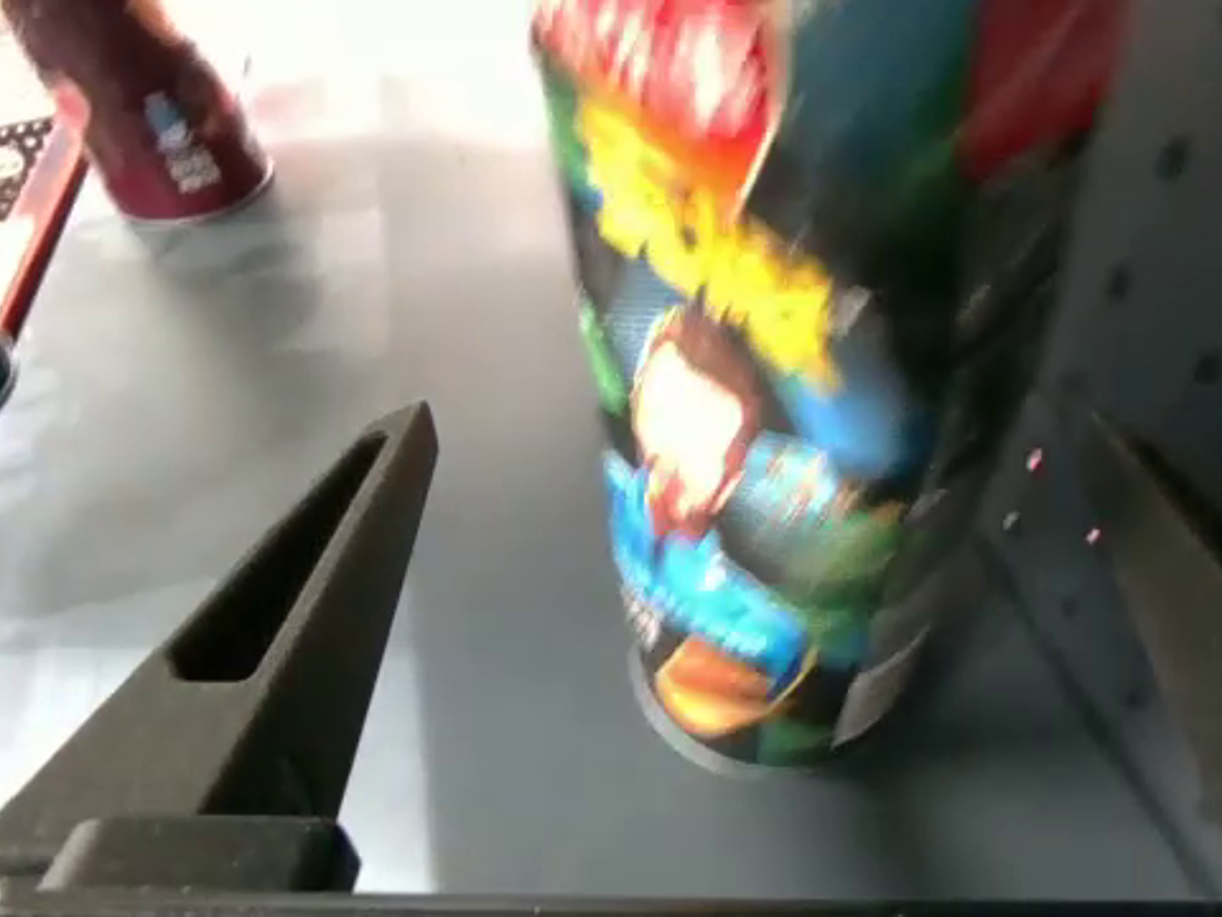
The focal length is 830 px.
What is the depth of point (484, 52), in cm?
46.1
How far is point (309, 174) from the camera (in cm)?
38.3
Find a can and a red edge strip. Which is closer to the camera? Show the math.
Can: pixel (136, 87), depth ≈ 31.3 cm
Red edge strip: pixel (47, 199), depth ≈ 37.6 cm
Compare the depths: 31.3 < 37.6
Closer to the camera: can
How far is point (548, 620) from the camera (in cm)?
23.7
